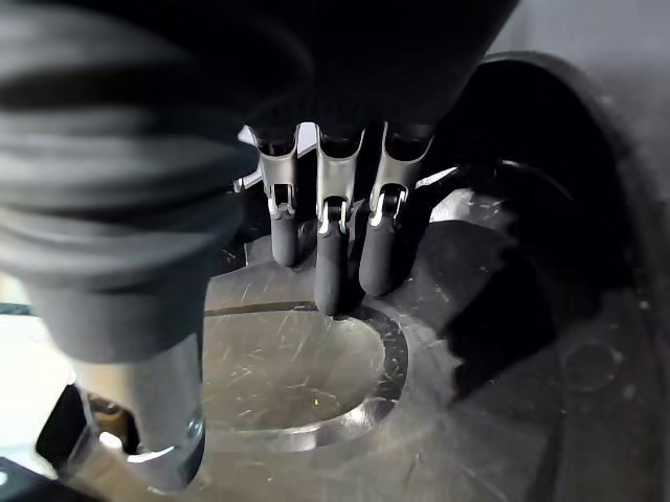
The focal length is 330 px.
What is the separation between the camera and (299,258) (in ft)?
0.569

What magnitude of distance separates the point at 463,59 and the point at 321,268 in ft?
0.331

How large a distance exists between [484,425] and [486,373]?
0.71 inches

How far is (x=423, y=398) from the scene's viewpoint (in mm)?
132

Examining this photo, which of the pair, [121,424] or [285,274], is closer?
[121,424]

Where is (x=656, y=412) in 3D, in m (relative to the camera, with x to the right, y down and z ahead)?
(0.099, 0.043, 0.096)

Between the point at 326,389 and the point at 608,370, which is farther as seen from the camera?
the point at 326,389

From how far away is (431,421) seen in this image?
0.128 meters

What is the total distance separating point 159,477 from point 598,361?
139mm

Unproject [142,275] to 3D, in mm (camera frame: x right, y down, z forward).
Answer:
(-29, 1, 55)

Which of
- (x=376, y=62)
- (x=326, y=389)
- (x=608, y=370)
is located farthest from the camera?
(x=326, y=389)

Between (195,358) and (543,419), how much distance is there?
0.116 m

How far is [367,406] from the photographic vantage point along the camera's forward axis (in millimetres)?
142

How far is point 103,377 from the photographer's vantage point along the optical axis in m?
0.065

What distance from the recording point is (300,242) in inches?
6.54

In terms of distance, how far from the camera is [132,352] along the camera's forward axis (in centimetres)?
6.3

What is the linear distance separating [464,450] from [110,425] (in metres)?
0.112

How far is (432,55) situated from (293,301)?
0.466ft

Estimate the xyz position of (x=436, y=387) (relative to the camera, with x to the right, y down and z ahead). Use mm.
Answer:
(46, 48, 132)

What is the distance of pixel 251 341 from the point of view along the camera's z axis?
187mm

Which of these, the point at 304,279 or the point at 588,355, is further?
the point at 304,279

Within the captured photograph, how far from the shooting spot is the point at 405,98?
0.073 m

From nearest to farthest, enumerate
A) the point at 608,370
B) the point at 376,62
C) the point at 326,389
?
the point at 376,62 → the point at 608,370 → the point at 326,389
